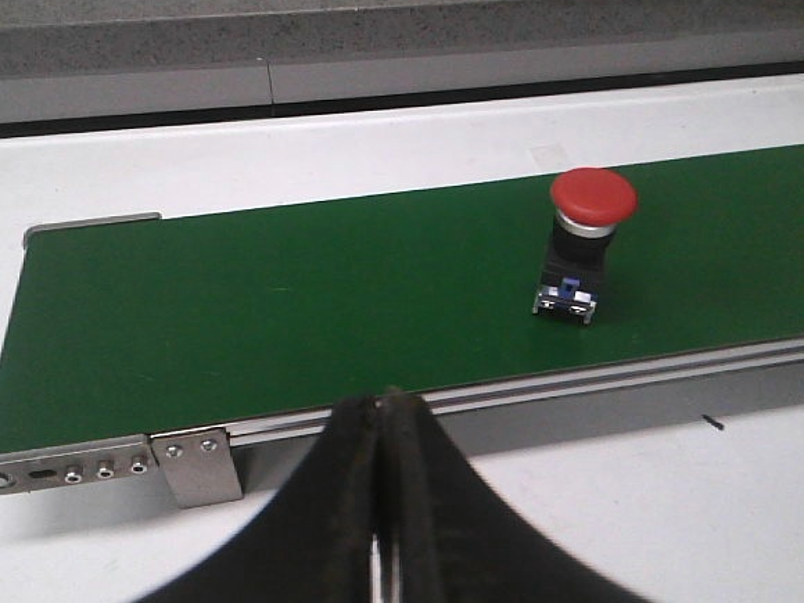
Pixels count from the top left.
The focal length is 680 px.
**Quick check: width of the red button at (x=593, y=197)? Round it.**
4 cm.

